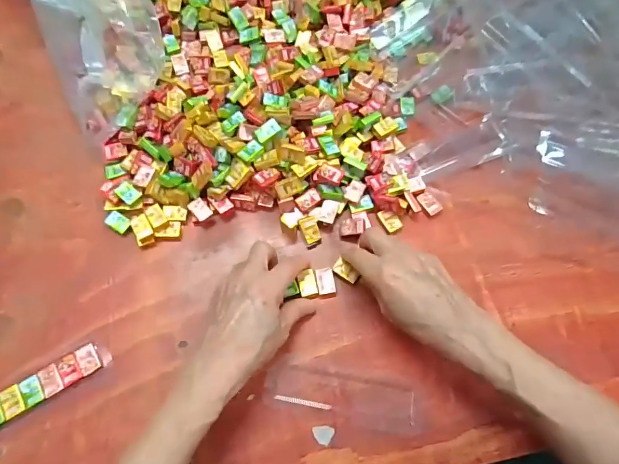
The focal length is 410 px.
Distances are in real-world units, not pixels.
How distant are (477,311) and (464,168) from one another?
18.9 cm

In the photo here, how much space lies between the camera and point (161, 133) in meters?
0.446

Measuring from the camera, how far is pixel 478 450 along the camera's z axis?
0.349 meters

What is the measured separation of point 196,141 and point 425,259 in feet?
0.845

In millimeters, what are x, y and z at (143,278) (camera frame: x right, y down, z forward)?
(-165, 46, 407)

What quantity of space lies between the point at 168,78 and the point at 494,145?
383mm

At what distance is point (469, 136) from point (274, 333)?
0.312 m

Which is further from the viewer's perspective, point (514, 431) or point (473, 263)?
point (473, 263)

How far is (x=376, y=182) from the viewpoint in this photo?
0.420m

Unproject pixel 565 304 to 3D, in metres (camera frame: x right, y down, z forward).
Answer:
(0.249, 0.071, 0.398)

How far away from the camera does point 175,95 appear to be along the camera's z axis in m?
0.463

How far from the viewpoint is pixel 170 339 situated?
1.256 ft

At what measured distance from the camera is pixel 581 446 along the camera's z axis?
0.929 ft

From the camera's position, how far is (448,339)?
31.6cm

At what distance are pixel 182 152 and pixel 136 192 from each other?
0.062 meters

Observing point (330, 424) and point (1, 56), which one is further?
point (1, 56)

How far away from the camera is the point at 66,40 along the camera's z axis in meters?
0.487

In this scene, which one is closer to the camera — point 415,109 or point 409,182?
point 409,182

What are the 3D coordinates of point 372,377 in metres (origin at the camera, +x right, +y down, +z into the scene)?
(0.056, 0.130, 0.366)

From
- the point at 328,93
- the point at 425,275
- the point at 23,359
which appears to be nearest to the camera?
the point at 425,275

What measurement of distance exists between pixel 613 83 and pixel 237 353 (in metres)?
0.492

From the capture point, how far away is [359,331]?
1.250 feet

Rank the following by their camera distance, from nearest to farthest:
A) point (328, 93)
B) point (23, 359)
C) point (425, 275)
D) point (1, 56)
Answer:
point (425, 275), point (23, 359), point (328, 93), point (1, 56)
